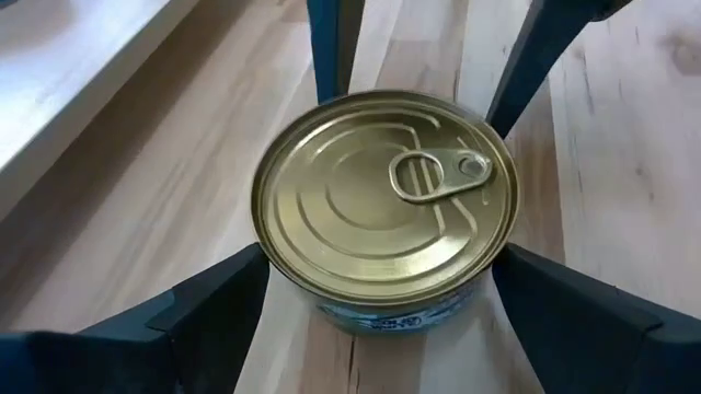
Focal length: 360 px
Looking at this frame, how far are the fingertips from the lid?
About 0.025 m straight-line.

